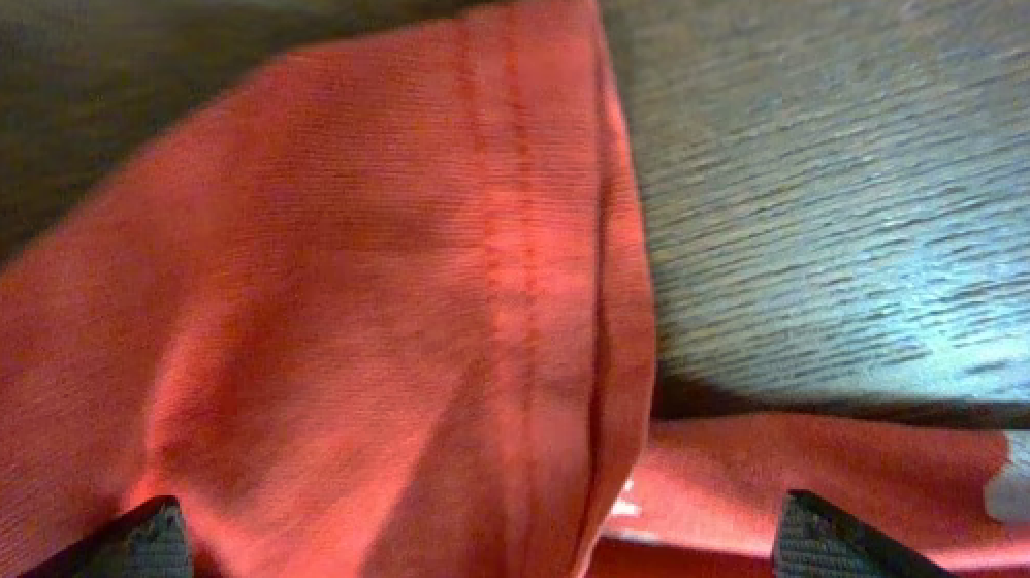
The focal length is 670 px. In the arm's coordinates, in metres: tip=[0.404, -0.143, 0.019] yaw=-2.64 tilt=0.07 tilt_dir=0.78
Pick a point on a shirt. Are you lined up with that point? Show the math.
Shirt: at (424, 333)
Going straight down, the gripper lands at: (486, 466)
Offset right in the picture: about -0.009 m
Offset up in the picture: about 0.022 m
Picture right, in the arm's axes = (cos(yaw), sin(yaw)) = (cos(-2.64), sin(-2.64)) = (-0.877, -0.481)
Picture up, in the arm's axes = (-sin(yaw), cos(yaw)) = (0.481, -0.877)
Move = offset right * picture right + offset up * picture up = -0.009 * (-0.877, -0.481) + 0.022 * (0.481, -0.877) = (0.018, -0.015) m
Goal = tip + move = (0.404, -0.143) + (0.018, -0.015) = (0.422, -0.158) m
Length of the move = sqrt(0.018^2 + (-0.015)^2) = 0.023 m
Lined up (within 0.02 m)? 0.023 >= 0.02, so no
